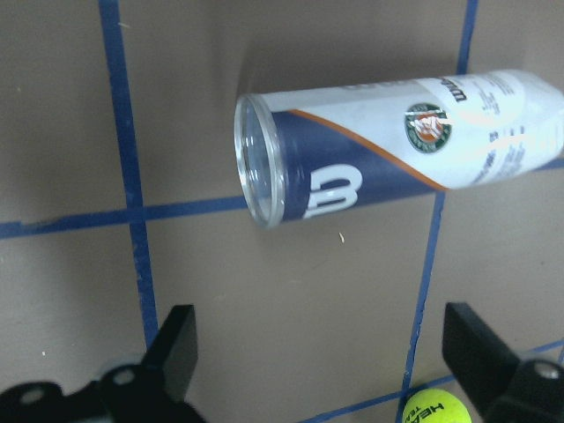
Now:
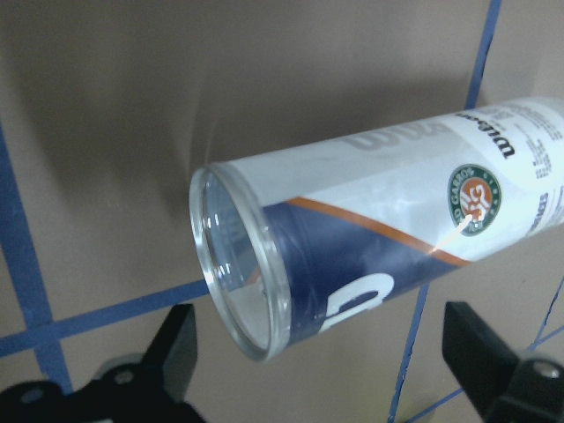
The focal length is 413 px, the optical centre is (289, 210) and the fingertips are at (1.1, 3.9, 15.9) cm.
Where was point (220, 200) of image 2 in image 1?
[255, 124]
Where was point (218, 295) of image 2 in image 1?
[247, 191]
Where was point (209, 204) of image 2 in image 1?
[247, 127]
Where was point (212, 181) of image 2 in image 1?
[250, 108]
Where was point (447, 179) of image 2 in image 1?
[405, 110]
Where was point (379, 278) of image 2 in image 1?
[350, 170]
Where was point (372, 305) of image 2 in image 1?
[350, 197]
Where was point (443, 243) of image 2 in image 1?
[401, 154]
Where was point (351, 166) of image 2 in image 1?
[335, 97]
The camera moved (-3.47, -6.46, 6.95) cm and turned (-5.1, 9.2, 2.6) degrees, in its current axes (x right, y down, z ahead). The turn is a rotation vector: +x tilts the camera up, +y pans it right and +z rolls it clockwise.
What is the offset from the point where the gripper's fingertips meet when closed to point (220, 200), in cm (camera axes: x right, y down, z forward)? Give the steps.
Match in image 1: (255, 124)
Lens distortion: small
Without the rotation = (255, 124) rotated by (5.1, -9.2, -2.6) degrees = (180, 85)
Disparity in y = 85 - 200 = -115 px
Pixels from centre = 85 - 210 = -125 px
Depth = (focal length * move down - pixels from centre * move ahead) / disparity = (413 * (-6.46) - (-125) * 6.95) / (-115) = (-2667.98 - (-868.75)) / (-115) = -1799.23 / (-115) = 15.6 cm
Right of the camera = (x - centre x) * depth / focal length = (220 - 289) * 15.6 / 413 = -2.6 cm
Down from the camera = (y - centre y) * depth / focal length = (200 - 210) * 15.6 / 413 = -0.4 cm
From the fingertips = (right, down, depth) - fingertips = (-2.6, -0.4, 15.6) - (1.1, 3.9, 15.9) = (-3.7, -4.3, -0.3) cm
Between the fingers? no
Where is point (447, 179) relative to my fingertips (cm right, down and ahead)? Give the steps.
Match in image 1: (405, 110)
Lens distortion: small
Without the rotation = (405, 110) rotated by (5.1, -9.2, -2.6) degrees = (333, 70)
Disparity in x = 333 - 447 = -114 px
Pixels from centre = 333 - 289 = 44 px
Depth = (focal length * move right - pixels from centre * move ahead) / disparity = (413 * (-3.47) - 44 * 6.95) / (-114) = (-1433.11 - 305.8) / (-114) = -1738.91 / (-114) = 15.3 cm
Right of the camera = (x - centre x) * depth / focal length = (447 - 289) * 15.3 / 413 = 5.9 cm
Down from the camera = (y - centre y) * depth / focal length = (179 - 210) * 15.3 / 413 = -1.1 cm
From the fingertips = (right, down, depth) - fingertips = (5.9, -1.1, 15.3) - (1.1, 3.9, 15.9) = (4.8, -5.0, -0.6) cm
Between the fingers? no
